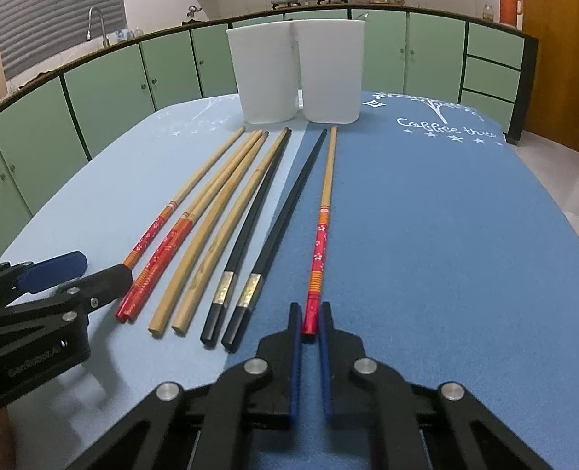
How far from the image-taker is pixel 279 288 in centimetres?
14.2

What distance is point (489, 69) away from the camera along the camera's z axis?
1170mm

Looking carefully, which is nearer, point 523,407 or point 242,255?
point 523,407

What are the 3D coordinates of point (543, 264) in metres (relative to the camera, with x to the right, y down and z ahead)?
(0.165, 0.018, 0.128)

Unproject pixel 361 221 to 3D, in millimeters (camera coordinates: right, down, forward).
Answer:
(46, -9, 174)

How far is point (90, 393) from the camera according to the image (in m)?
0.100

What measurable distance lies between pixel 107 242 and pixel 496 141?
1.354ft

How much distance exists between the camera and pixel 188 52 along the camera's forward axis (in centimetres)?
151.1

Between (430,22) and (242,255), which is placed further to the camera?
(430,22)

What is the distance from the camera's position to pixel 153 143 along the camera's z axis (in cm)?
33.2

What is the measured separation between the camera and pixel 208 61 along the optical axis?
5.616 feet

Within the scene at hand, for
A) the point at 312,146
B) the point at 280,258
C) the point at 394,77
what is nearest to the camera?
the point at 280,258

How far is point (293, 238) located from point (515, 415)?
0.504 ft

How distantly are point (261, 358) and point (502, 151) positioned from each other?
1.052 ft

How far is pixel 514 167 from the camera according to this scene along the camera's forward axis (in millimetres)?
216

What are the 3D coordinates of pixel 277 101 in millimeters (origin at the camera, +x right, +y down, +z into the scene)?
(-16, -156, 305)

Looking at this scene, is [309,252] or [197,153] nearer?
[309,252]

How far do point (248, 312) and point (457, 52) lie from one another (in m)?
1.882

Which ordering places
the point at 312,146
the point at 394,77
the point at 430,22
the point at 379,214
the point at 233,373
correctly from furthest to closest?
the point at 394,77, the point at 430,22, the point at 312,146, the point at 379,214, the point at 233,373

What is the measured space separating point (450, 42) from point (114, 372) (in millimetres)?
1944

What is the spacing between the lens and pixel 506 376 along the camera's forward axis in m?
0.086

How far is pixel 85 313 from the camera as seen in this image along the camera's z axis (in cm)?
10.6

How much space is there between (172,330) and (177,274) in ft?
0.112
